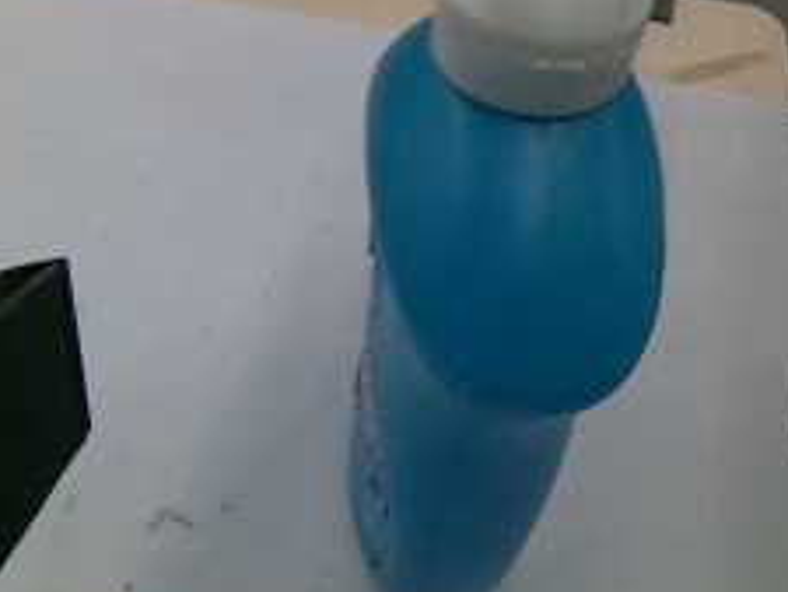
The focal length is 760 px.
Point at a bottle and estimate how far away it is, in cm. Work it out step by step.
Location: (513, 148)
Edge pixels: (372, 228), (662, 244)
Apparent size = sqrt((662 - 372)^2 + (244 - 228)^2) = 290 px
True size ≈ 4.8 cm
Distance = focal length * true size / apparent size = 760 * 4.8 / 290 = 12.6 cm
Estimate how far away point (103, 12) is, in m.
0.415
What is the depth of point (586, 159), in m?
0.118
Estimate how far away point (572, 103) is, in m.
0.114
